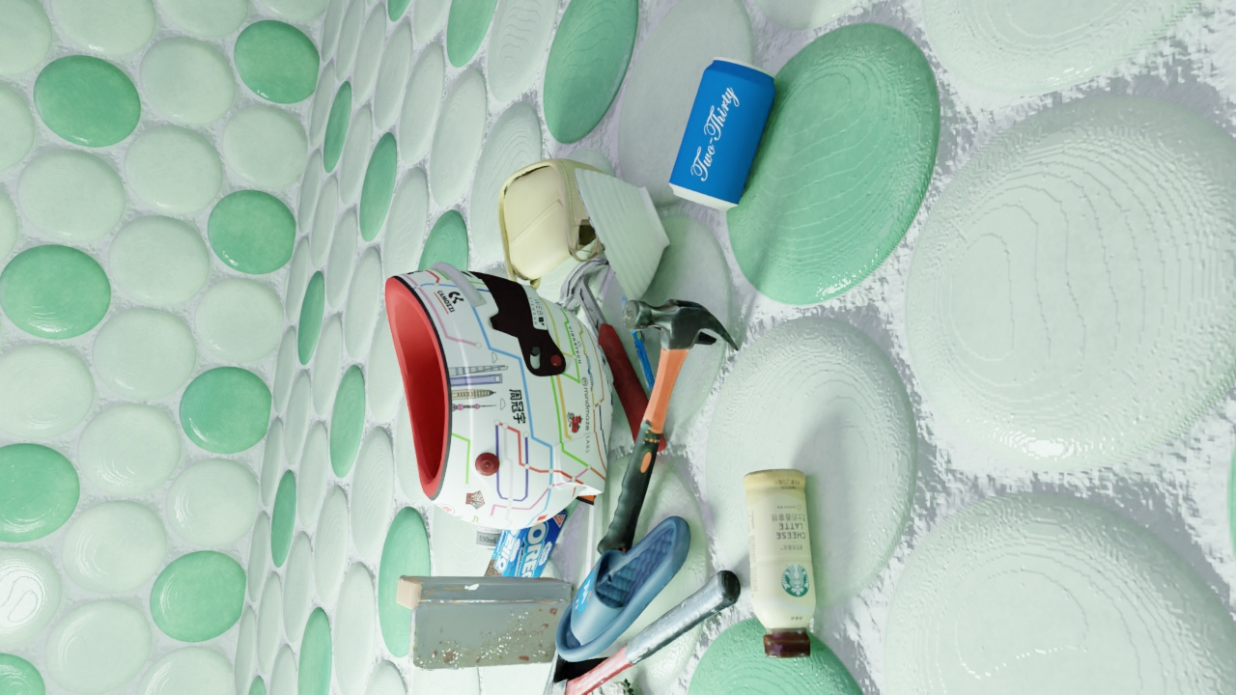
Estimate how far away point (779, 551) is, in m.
0.765
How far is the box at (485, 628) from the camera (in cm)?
109.0
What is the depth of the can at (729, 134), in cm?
93.8
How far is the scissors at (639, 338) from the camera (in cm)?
102.9
